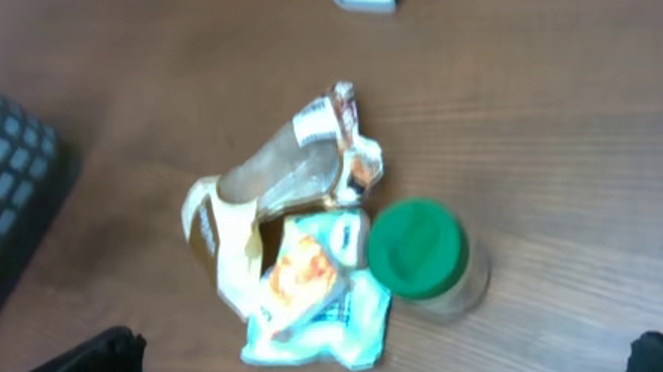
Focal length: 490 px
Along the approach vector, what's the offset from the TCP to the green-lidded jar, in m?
0.185 m.

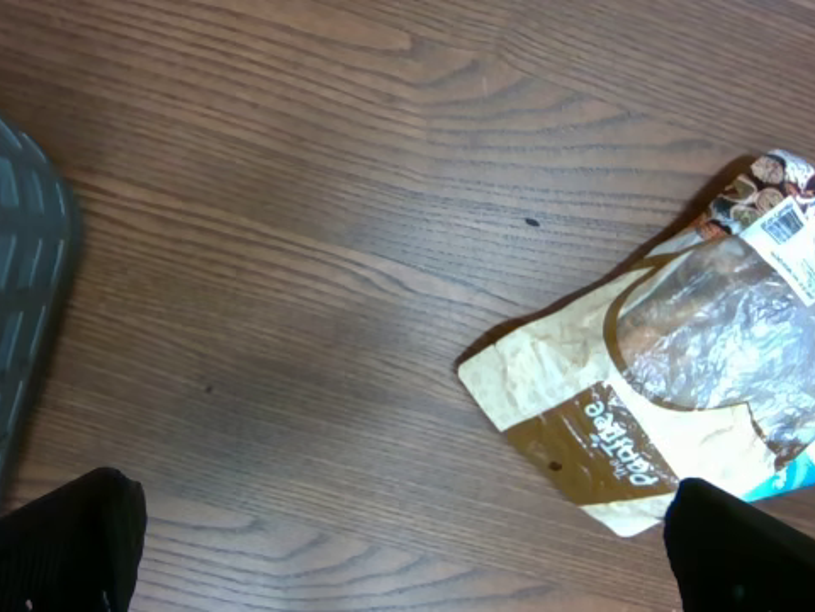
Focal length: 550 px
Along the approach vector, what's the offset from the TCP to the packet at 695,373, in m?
0.167 m.

